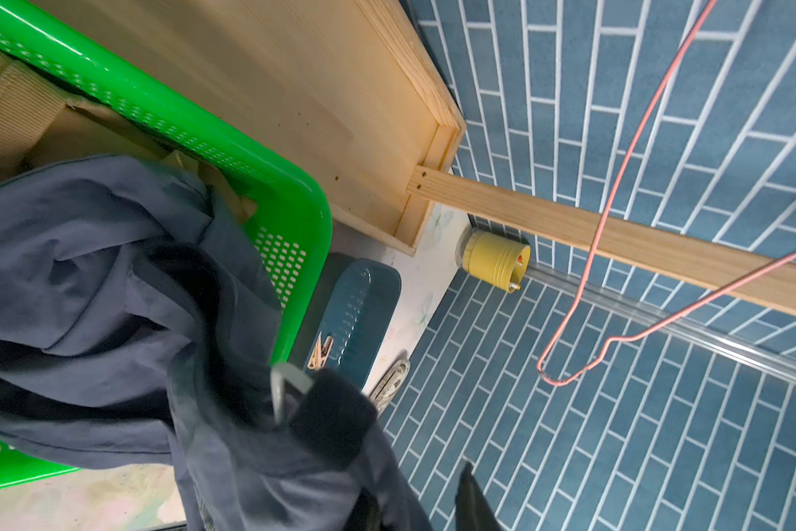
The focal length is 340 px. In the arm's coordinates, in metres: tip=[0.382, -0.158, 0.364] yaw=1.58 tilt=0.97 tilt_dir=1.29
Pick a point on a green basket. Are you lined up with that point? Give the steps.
Green basket: at (288, 230)
Spot straight below the gripper: (73, 204)
Offset right in the picture ≈ 0.142 m
Offset up in the picture ≈ -0.090 m
Picture right, in the arm's axes = (cos(yaw), sin(yaw)) = (cos(1.58), sin(1.58)) = (-0.009, 1.000)
Picture up, in the arm's axes = (-sin(yaw), cos(yaw)) = (-1.000, -0.009)
Move = offset right × picture right + offset up × picture up = 0.142 × (-0.009, 1.000) + (-0.090) × (-1.000, -0.009) = (0.089, 0.143) m
New position = tip + move = (0.382, -0.158) + (0.089, 0.143) = (0.471, -0.015) m
Length of the move = √(0.089² + 0.143²) = 0.168 m
Lined up (within 0.02 m)? 0.168 ≥ 0.02, so no
